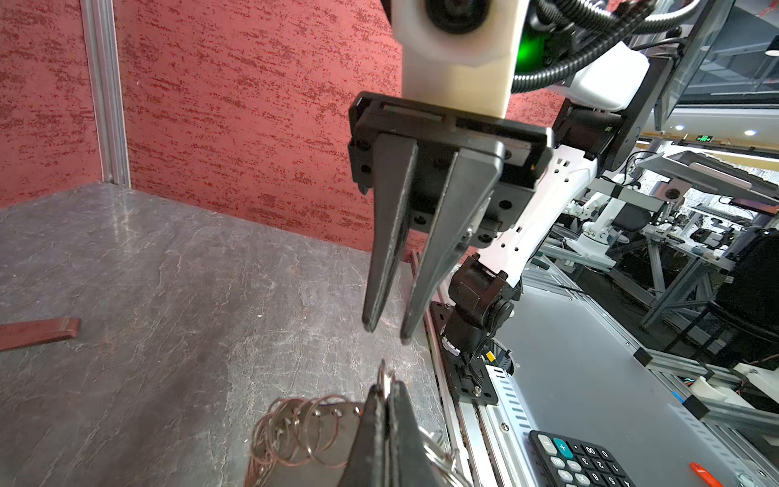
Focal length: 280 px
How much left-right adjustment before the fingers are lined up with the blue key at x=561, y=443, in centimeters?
22.4 cm to the right
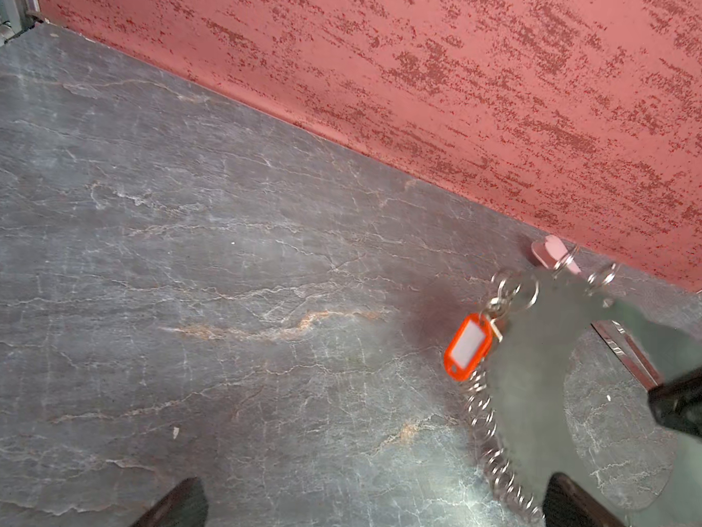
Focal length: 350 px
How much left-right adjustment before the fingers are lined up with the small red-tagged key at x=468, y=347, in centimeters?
6.7 cm to the right
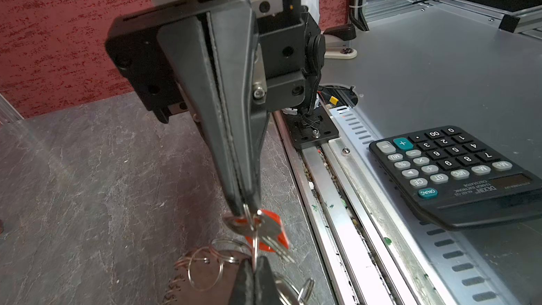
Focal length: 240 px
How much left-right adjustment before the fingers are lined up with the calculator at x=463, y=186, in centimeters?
21.2 cm to the right
